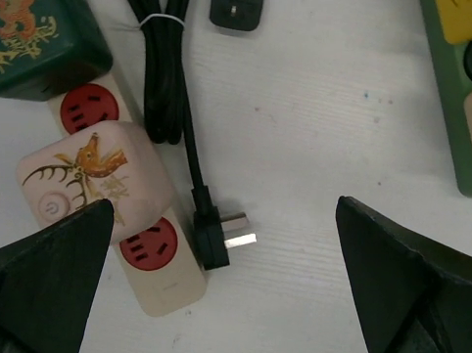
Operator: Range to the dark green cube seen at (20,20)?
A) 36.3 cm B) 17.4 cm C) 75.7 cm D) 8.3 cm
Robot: B
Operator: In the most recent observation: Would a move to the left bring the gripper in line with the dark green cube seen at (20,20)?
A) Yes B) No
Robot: A
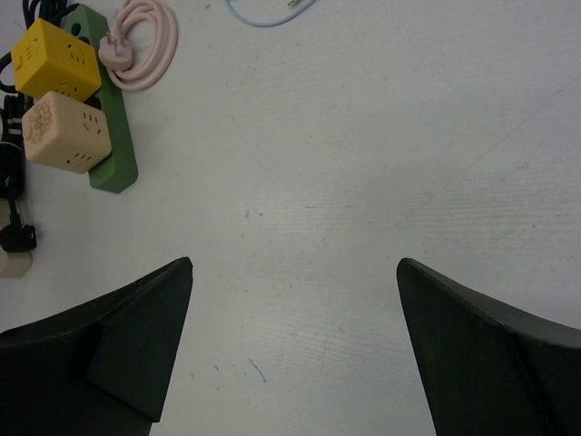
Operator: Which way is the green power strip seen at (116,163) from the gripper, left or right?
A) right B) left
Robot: B
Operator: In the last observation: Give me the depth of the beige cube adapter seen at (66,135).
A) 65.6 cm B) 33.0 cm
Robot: B
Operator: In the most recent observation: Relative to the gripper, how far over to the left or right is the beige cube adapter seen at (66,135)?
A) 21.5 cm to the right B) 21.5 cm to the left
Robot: B
